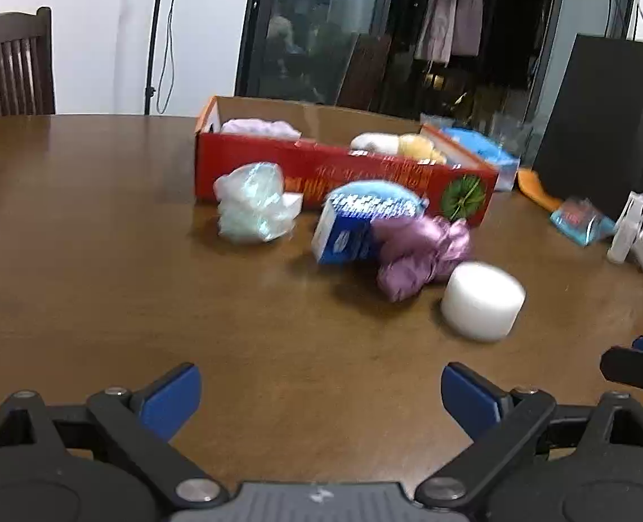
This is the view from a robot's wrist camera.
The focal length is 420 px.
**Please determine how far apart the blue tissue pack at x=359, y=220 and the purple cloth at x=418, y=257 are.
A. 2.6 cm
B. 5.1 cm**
B. 5.1 cm

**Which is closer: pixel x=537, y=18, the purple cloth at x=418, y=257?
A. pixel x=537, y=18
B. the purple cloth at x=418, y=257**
B. the purple cloth at x=418, y=257

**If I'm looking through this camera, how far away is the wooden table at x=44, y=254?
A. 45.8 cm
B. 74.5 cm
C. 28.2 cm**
C. 28.2 cm

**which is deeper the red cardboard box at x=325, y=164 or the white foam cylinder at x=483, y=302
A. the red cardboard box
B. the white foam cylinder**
A. the red cardboard box

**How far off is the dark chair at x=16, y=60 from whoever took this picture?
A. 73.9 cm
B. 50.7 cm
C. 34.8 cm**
A. 73.9 cm

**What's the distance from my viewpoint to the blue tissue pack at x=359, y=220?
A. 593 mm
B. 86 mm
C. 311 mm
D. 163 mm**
C. 311 mm

